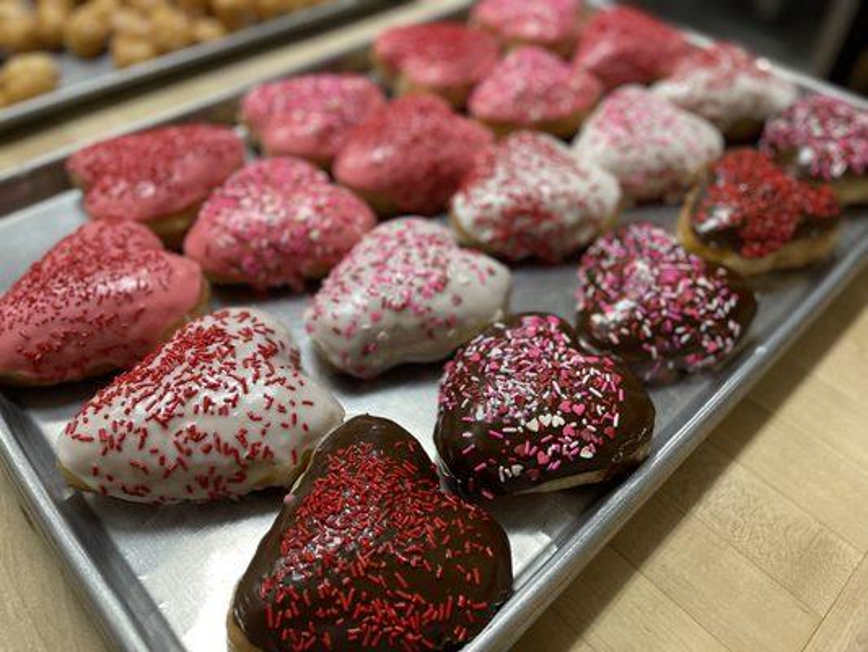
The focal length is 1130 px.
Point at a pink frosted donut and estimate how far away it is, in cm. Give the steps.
Pixel: (276, 225)
Endpoints: (184, 243), (370, 209)
Size in pixels = √((370 − 184)² + (243 − 209)²) = 189 px
True size ≈ 8.8 cm
Depth = focal length × true size ÷ size in pixels = 1130 × 8.8 ÷ 189 = 52.6 cm
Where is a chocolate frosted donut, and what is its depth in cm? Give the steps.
Pixel: (538, 411)
Endpoints: (440, 406), (653, 416)
Size in pixels = √((653 − 440)² + (416 − 406)²) = 213 px
True size ≈ 8.4 cm
Depth = focal length × true size ÷ size in pixels = 1130 × 8.4 ÷ 213 = 44.6 cm
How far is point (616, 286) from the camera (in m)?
0.51
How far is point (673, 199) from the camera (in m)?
0.59
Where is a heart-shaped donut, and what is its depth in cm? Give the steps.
Pixel: (201, 416)
Endpoints: (61, 465), (311, 380)
Size in pixels = √((311 − 61)² + (465 − 380)²) = 264 px
True size ≈ 10.2 cm
Depth = focal length × true size ÷ size in pixels = 1130 × 10.2 ÷ 264 = 43.7 cm
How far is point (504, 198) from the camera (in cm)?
54.1
